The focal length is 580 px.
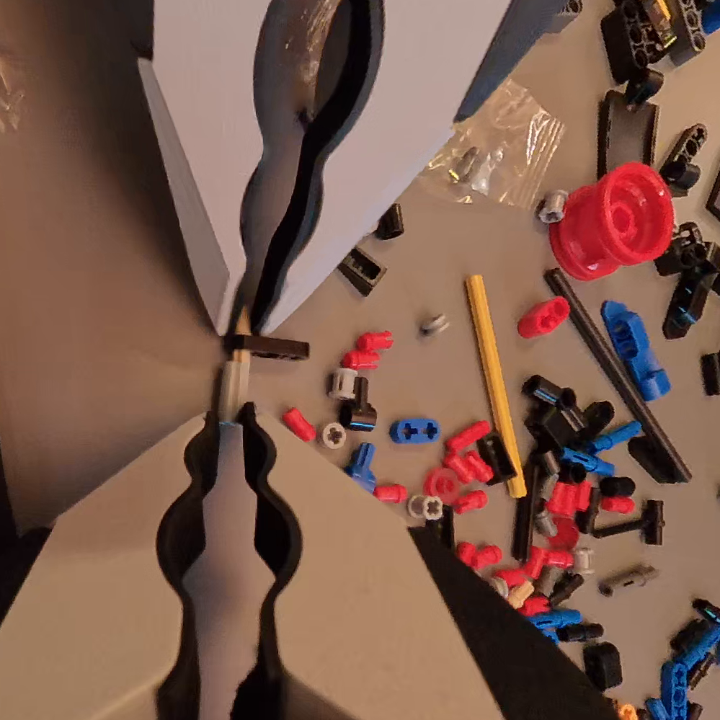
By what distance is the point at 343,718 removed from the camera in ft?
0.200

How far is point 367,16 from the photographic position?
0.119 meters

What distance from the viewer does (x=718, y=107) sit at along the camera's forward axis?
0.933 feet

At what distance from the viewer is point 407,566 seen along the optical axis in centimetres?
8.7

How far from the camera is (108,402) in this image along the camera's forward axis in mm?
137

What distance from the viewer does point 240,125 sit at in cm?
11.9

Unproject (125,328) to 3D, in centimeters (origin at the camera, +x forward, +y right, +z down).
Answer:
(14.3, -6.0, -0.8)

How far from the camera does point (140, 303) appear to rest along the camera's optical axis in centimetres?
14.7

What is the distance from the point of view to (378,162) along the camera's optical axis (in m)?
0.131

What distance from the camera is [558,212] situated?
0.221 meters
